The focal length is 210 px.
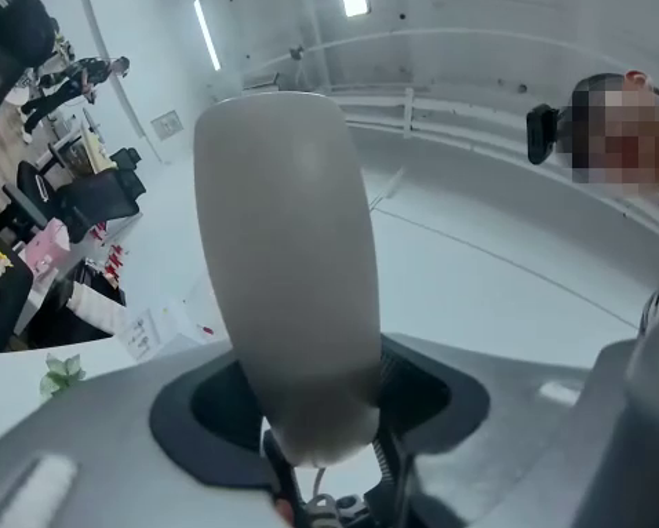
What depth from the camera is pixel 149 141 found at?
9.253 feet

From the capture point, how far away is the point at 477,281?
38.27 inches

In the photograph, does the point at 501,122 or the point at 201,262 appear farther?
the point at 201,262

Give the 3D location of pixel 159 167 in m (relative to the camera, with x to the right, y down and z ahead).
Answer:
(-3.535, -1.891, 3.232)

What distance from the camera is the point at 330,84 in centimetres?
203.3

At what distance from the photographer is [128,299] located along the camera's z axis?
1207 millimetres

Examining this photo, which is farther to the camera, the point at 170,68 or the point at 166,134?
the point at 166,134

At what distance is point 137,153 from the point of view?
2.596m

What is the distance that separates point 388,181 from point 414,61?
141.4 centimetres

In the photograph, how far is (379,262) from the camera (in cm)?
114.3

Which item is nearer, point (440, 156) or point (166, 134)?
point (440, 156)

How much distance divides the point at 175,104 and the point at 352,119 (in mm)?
3872

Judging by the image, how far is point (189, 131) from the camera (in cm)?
329.0

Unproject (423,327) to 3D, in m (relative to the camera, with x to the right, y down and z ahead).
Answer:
(0.422, 0.292, 0.900)

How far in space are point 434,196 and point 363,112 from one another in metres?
0.980

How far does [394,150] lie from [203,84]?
414.7 centimetres

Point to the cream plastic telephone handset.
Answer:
[280,264]

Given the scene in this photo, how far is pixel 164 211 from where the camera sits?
6.465 ft
